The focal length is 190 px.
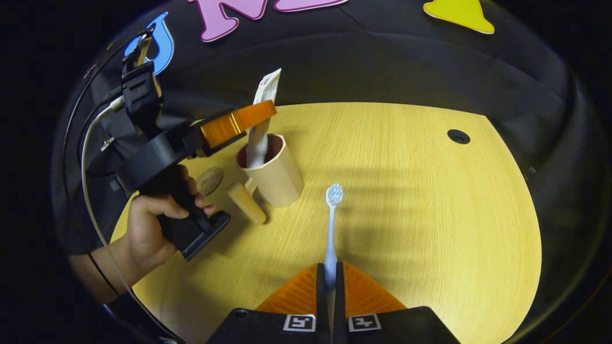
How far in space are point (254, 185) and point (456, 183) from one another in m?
0.32

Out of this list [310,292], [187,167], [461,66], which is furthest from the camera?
[187,167]

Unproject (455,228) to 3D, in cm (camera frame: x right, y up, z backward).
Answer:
(21.0, -8.9, -19.3)

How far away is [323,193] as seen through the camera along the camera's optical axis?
11.89 inches

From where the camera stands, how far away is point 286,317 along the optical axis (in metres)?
0.06

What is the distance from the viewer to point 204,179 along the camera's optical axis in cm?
42.9

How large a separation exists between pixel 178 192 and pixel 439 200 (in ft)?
1.13

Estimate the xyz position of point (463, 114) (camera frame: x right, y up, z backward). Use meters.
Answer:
(0.420, 0.189, -0.357)

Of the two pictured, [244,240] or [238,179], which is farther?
[238,179]

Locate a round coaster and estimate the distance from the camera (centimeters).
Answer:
[210, 181], 41.6 centimeters

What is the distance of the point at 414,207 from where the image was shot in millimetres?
237

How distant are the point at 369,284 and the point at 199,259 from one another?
1.017 feet

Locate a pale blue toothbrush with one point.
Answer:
[332, 230]

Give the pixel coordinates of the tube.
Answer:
(267, 87)

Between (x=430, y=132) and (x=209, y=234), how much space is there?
447 mm

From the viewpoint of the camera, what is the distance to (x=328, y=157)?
0.36m

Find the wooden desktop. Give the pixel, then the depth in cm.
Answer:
(420,213), 22.8 cm

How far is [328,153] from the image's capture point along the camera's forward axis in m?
0.37

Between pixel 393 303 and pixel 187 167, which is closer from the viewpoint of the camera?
pixel 393 303

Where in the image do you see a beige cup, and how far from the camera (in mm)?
(277, 175), 252 mm

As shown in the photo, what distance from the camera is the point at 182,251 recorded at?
156 mm

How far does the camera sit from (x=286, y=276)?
0.22 meters
